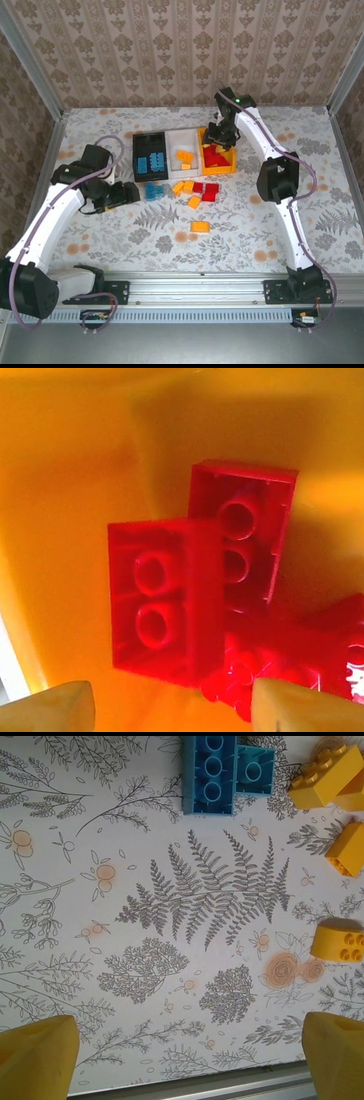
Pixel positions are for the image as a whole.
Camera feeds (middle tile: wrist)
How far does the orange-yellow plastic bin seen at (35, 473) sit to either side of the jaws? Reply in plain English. Best guess: 1.4 inches to the left.
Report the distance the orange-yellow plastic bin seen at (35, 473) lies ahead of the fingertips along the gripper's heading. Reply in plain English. Roughly 1.1 inches ahead of the tips.
